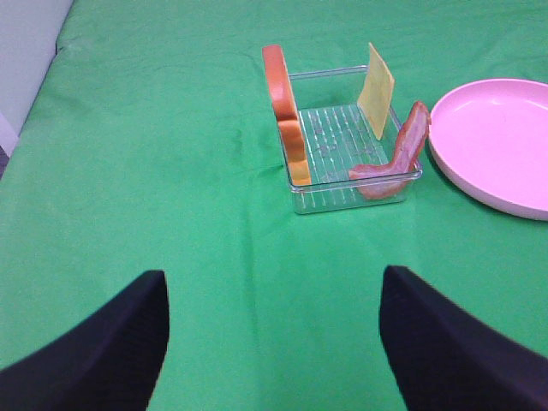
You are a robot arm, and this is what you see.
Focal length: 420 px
[request] Let me know the depth of pixel (80, 363).
[reply] 0.073 m
[request] Let me know the depth of pixel (407, 329).
[reply] 0.101 m
[request] Let me know the depth of pixel (122, 165).
[reply] 0.505 m
[request] Let me know the depth of pixel (361, 109).
[reply] 0.548 m
[request] Let me know the depth of pixel (306, 229).
[reply] 0.434 m
[request] Let me know the depth of pixel (132, 83).
[reply] 0.614 m
[request] Looking at this photo, what's the depth of pixel (68, 126)?
[reply] 0.557 m
